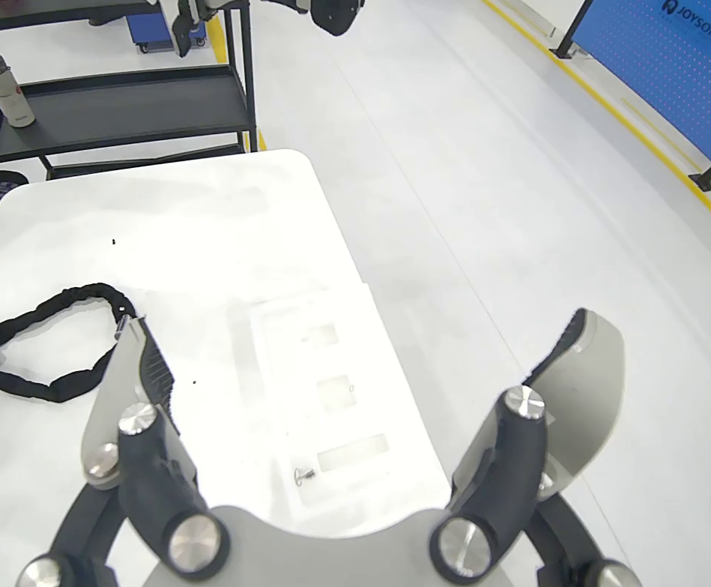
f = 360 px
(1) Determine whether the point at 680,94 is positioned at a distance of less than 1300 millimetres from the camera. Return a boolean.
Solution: false
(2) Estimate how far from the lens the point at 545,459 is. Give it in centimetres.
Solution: 7.3 centimetres
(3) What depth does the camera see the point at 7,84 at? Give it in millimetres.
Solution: 884 millimetres
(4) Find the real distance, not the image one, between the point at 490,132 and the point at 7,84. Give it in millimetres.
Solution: 2108 millimetres
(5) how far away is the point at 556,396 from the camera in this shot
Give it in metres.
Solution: 0.080 metres
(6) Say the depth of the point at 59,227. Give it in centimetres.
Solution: 59.5 centimetres
